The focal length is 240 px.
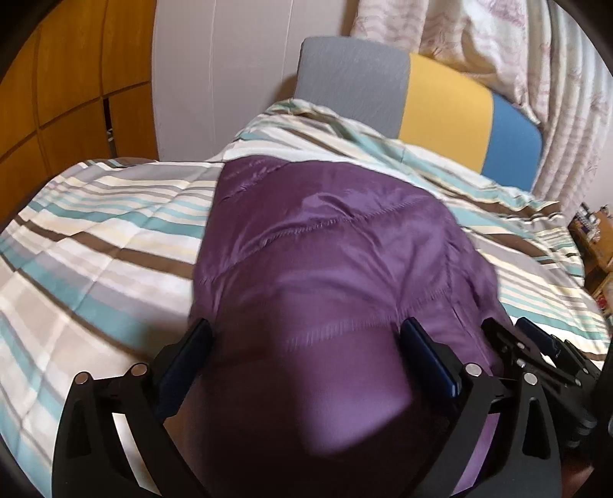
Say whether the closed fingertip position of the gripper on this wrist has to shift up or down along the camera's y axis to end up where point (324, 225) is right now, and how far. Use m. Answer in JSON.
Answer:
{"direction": "up", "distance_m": 0.052}

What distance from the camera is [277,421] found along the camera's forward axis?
0.232 ft

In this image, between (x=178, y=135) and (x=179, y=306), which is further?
(x=178, y=135)

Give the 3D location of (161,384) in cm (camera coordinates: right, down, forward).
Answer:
(-5.0, 4.4, 6.1)

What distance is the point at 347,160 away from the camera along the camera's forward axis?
42.6 centimetres

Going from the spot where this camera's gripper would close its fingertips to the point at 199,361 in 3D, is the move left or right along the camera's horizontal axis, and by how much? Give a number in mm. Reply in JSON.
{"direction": "left", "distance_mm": 48}

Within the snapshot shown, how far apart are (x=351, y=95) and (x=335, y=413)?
33.05 inches

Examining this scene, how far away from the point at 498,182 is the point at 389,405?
3.505 feet

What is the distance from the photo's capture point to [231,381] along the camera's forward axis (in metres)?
0.087

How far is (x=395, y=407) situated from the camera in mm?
74

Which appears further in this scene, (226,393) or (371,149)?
(371,149)

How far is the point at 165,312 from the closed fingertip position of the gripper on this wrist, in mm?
116

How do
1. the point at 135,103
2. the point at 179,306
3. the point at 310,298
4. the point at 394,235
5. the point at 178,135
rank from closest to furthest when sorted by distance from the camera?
1. the point at 310,298
2. the point at 394,235
3. the point at 179,306
4. the point at 135,103
5. the point at 178,135

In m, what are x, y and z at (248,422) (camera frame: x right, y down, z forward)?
(-0.023, 0.064, 0.072)

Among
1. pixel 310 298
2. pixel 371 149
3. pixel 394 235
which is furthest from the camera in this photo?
pixel 371 149

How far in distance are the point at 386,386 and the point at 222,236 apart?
12.1cm

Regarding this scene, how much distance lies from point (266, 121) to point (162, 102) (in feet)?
3.356

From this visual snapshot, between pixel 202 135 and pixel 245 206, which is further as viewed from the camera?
pixel 202 135

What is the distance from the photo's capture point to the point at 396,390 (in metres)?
0.079

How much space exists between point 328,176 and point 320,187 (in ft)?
0.039

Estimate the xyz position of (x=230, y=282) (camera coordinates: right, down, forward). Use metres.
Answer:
(-0.040, 0.014, 0.121)

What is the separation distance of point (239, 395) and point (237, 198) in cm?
12.3

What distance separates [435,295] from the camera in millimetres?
129

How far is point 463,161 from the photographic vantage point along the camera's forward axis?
27.47 inches

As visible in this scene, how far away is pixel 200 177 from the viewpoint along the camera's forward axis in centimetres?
29.9

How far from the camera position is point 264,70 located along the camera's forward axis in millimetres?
856

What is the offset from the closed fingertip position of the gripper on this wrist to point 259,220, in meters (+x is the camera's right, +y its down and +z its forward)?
(-0.027, -0.055, 0.001)
